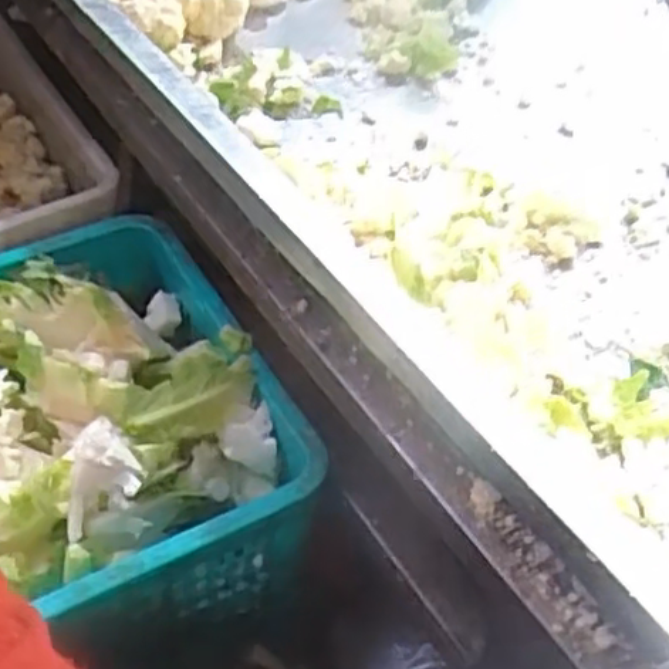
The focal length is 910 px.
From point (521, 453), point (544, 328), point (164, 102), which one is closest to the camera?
point (521, 453)

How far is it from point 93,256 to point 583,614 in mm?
549

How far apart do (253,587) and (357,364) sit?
0.797 ft

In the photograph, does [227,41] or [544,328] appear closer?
[544,328]

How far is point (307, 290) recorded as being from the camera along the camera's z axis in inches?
24.61

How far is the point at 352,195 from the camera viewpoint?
0.68 m

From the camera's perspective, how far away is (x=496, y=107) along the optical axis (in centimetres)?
83.2

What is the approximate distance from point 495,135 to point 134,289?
13.97 inches

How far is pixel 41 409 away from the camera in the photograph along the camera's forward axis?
70.4 centimetres

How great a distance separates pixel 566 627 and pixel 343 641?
336 millimetres

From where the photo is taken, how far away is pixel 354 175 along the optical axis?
708mm

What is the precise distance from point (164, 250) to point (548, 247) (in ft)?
1.11

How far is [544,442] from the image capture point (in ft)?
1.76

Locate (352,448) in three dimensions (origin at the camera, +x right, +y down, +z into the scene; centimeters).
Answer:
(1.3, 8.7, 69.1)

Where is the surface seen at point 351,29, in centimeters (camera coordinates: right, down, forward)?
(1.5, -30.3, 91.6)

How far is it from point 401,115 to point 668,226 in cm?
24.2

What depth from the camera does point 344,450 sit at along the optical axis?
69.7 centimetres

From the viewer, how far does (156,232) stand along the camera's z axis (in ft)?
2.75

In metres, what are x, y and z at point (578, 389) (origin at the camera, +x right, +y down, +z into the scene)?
(0.154, 0.036, 0.588)

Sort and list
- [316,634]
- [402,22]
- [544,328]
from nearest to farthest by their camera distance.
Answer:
[544,328] < [316,634] < [402,22]

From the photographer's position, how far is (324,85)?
828 millimetres

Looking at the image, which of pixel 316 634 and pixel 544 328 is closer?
pixel 544 328

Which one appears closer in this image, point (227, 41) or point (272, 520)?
point (272, 520)
